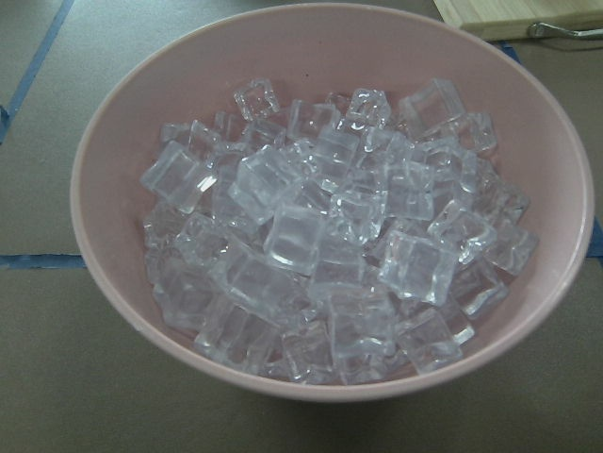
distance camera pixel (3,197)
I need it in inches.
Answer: That's 11.5 inches.
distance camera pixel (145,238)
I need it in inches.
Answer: That's 8.0 inches.
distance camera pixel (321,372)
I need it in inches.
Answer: That's 6.8 inches.
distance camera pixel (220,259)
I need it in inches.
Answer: That's 7.4 inches.
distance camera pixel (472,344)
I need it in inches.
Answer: That's 6.5 inches.
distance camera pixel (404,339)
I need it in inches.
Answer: That's 6.7 inches.
